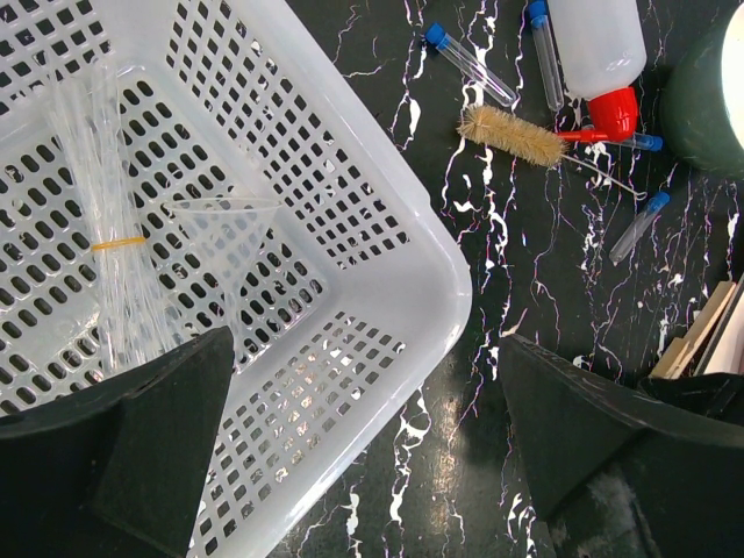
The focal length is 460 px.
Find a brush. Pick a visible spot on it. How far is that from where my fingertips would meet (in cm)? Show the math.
Where the fingertips would meet: pixel (367, 342), depth ≈ 14.9 cm
Brush: pixel (486, 124), depth ≈ 33.8 cm
Ahead = object depth − fingertip depth = 33.8 − 14.9 = 18.9 cm
Right of the fingertips ≈ 8.6 cm
Down from the fingertips ≈ -13.8 cm
Distance = √(ahead² + right² + down²) = √(18.9² + 8.6² + (-13.8)²) = 24.9 cm
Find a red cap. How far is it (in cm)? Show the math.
Pixel: (613, 111)
Edge pixels: (609, 93), (621, 141)
Size in the image = √((621 − 609)² + (141 − 93)²) = 49 px
Actual size ≈ 3.9 cm
Depth = focal length × actual size / size in the image = 460 × 3.9 / 49 = 36.6 cm
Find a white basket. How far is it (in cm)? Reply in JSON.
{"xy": [236, 105], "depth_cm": 24.9}
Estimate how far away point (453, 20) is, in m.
0.351
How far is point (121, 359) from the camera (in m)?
0.261
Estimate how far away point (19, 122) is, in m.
0.240
